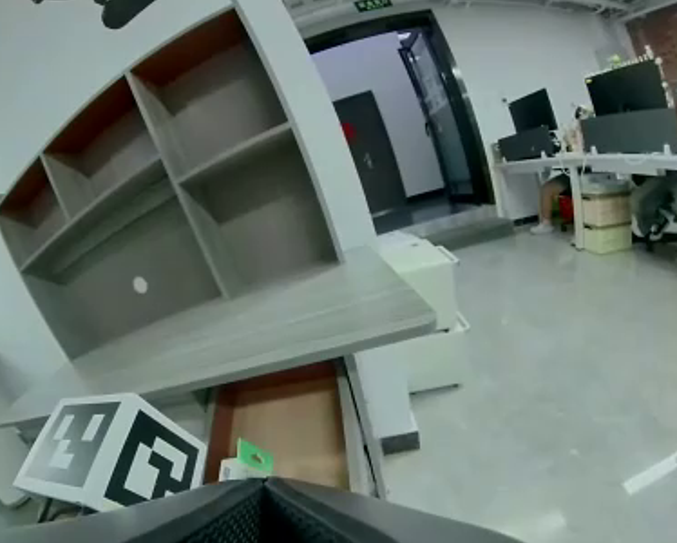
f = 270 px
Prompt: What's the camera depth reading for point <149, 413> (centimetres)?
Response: 11.2 cm

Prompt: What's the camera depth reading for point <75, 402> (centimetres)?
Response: 10.2 cm

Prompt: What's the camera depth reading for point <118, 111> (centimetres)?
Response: 52.4 cm

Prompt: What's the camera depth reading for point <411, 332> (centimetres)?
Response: 24.5 cm

